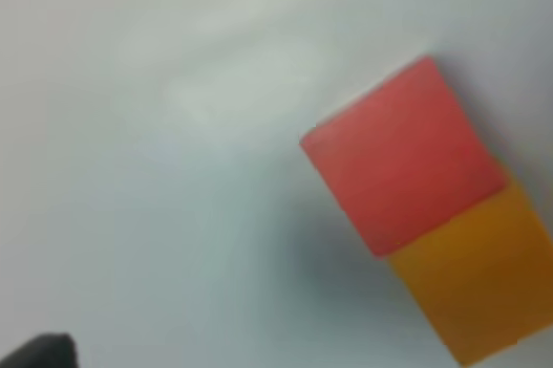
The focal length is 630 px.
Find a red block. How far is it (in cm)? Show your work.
Position in the image: (403, 161)
Edge pixels: (338, 201), (467, 119)
Span in pixels = √((467 − 338)² + (201 − 119)²) = 153 px
Actual span ≈ 3.9 cm
Depth = focal length × actual span ÷ span in pixels = 630 × 3.9 ÷ 153 = 16.1 cm
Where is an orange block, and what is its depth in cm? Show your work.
Position in the image: (487, 277)
Edge pixels: (429, 319), (551, 242)
Span in pixels = √((551 − 429)² + (319 − 242)²) = 144 px
Actual span ≈ 3.8 cm
Depth = focal length × actual span ÷ span in pixels = 630 × 3.8 ÷ 144 = 16.6 cm
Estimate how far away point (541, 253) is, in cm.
16.7
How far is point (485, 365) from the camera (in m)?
0.216
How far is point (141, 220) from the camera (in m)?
0.213
